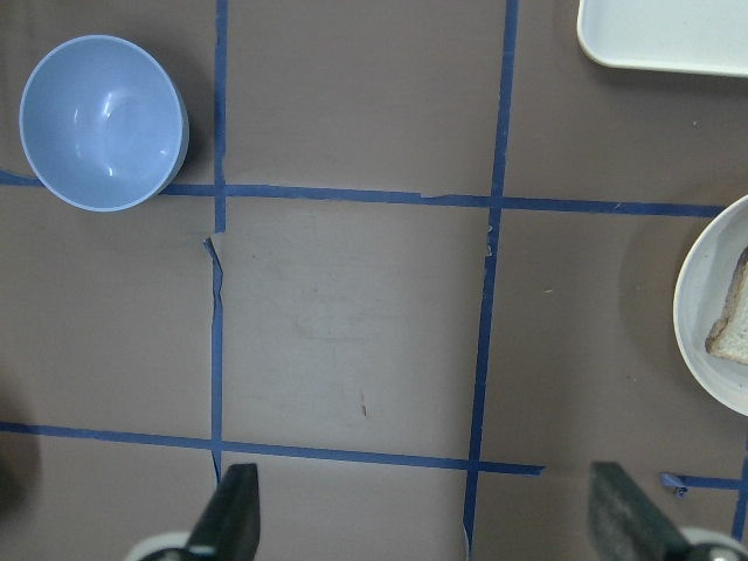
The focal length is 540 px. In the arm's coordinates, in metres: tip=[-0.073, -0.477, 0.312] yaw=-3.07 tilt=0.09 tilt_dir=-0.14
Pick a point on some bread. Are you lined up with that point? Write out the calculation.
Bread: pixel (728, 336)
Where the gripper would land: (424, 313)
Gap right in the image ≈ 0.248 m
Gap up in the image ≈ -0.019 m
Image right, in the arm's axes = (cos(yaw), sin(yaw)) = (cos(-3.07), sin(-3.07)) = (-0.997, -0.072)
Image up, in the arm's axes = (-sin(yaw), cos(yaw)) = (0.072, -0.997)
Move = gap right · image right + gap up · image up = 0.248 · (-0.997, -0.072) + (-0.019) · (0.072, -0.997) = (-0.249, 0.001) m
Goal = tip + move = (-0.073, -0.477) + (-0.249, 0.001) = (-0.322, -0.476) m
Distance to move = √((-0.249)² + 0.001²) = 0.249 m
Lined up (within 0.02 m)? 0.249 ≥ 0.02, so no
